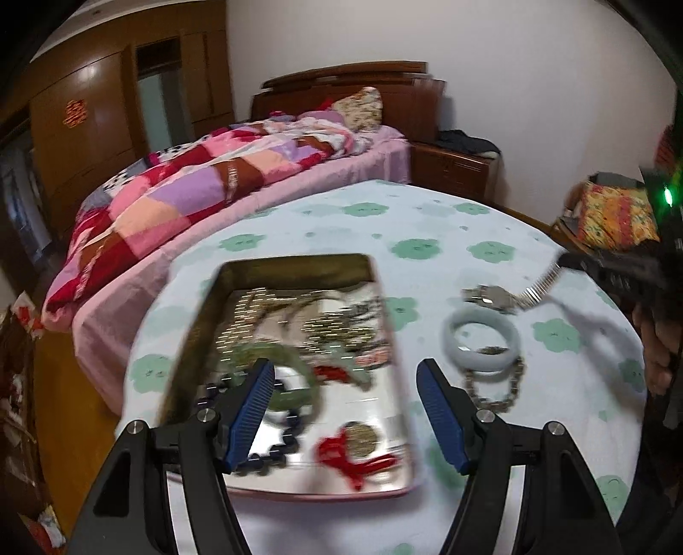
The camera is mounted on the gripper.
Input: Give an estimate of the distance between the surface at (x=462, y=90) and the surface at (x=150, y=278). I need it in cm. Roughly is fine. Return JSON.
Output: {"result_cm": 204}
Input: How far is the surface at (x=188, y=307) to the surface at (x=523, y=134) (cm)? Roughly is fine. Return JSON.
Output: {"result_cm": 198}
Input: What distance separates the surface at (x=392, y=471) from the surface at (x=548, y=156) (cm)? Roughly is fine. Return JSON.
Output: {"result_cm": 198}
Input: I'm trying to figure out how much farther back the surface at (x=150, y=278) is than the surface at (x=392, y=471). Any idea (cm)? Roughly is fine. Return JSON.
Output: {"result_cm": 48}
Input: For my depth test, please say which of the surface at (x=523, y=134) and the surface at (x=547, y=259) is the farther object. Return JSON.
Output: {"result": "surface at (x=523, y=134)"}
